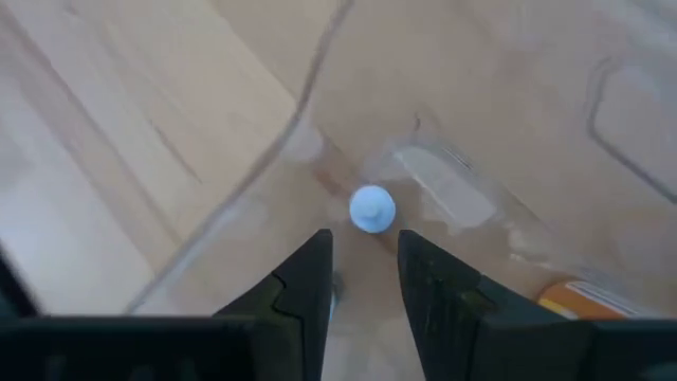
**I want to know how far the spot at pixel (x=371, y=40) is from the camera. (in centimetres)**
17.2 cm

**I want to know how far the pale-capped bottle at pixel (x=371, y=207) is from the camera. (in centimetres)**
16.2 cm

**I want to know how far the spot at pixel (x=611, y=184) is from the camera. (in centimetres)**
15.3 cm

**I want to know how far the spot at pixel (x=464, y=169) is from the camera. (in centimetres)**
16.3 cm

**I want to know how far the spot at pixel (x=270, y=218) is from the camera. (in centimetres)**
17.6 cm

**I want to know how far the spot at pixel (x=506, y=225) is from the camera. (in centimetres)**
15.8 cm

